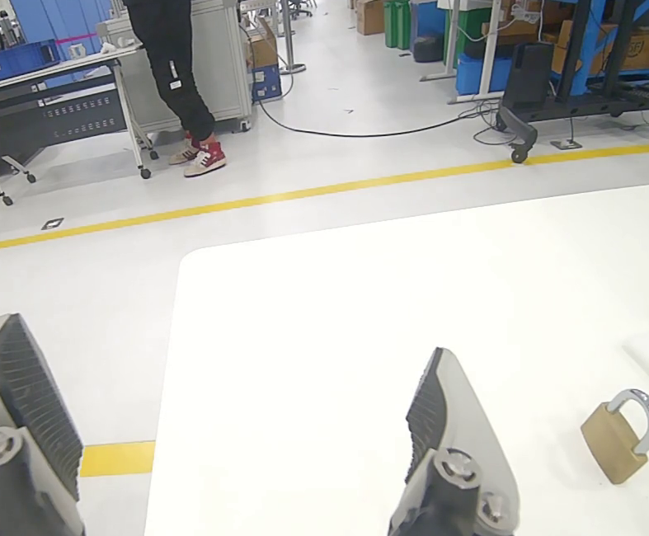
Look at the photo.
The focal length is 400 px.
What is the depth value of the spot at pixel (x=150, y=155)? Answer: Its depth is about 281.8 centimetres.
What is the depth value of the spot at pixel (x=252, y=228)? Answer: Its depth is about 200.5 centimetres.
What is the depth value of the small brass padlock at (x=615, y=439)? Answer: Its depth is about 27.5 centimetres.
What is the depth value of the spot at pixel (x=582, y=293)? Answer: Its depth is about 42.4 centimetres.
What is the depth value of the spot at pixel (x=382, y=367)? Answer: Its depth is about 35.6 centimetres.
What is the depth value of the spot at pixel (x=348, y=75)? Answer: Its depth is about 426.7 centimetres.
